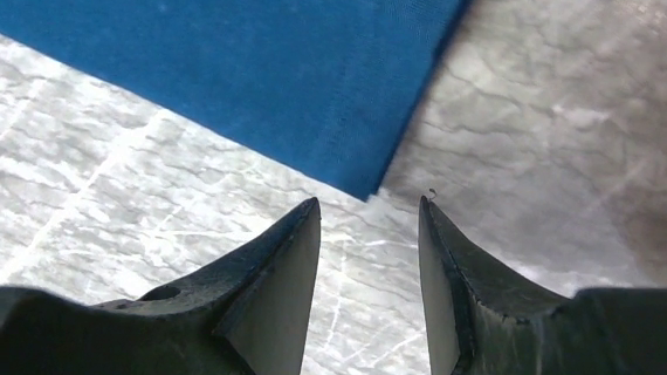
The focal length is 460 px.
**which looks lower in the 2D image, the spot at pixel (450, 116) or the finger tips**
The finger tips

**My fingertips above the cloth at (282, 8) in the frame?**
No

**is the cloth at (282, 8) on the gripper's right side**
No

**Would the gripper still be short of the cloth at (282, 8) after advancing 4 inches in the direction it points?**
No

